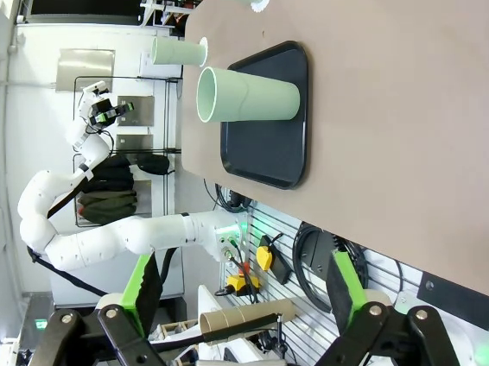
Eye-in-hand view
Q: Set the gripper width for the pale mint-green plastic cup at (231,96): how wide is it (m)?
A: 0.073 m.
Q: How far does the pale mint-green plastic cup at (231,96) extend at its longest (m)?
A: 0.171 m.
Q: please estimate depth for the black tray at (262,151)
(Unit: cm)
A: 63.7 cm.
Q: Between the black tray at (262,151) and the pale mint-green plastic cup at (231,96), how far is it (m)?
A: 0.208 m.
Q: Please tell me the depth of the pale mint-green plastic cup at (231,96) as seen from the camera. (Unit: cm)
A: 45.0 cm.
